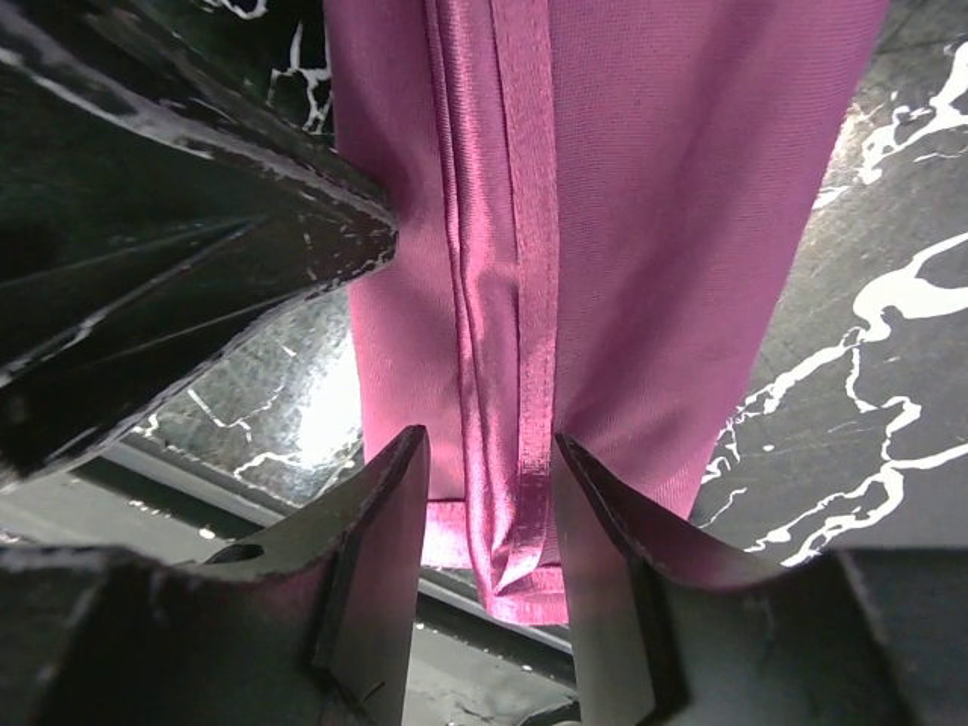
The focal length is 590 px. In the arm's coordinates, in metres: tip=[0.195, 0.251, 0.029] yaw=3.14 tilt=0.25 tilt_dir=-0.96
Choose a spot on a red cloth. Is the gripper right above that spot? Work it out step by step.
Red cloth: at (599, 170)
Where the gripper would land: (483, 446)
Gap right in the image ≈ 0.023 m
Gap up in the image ≈ 0.066 m
Image right, in the arm's axes = (cos(yaw), sin(yaw)) = (cos(3.14), sin(3.14)) = (-1.000, 0.002)
Image up, in the arm's axes = (-sin(yaw), cos(yaw)) = (-0.002, -1.000)
Move = gap right × image right + gap up × image up = 0.023 × (-1.000, 0.002) + 0.066 × (-0.002, -1.000) = (-0.023, -0.066) m
Target = tip + move = (0.195, 0.251) + (-0.023, -0.066) = (0.172, 0.185) m
Length of the move = √((-0.023)² + (-0.066)²) = 0.070 m
Lined up (within 0.02 m)? 0.070 ≥ 0.02, so no
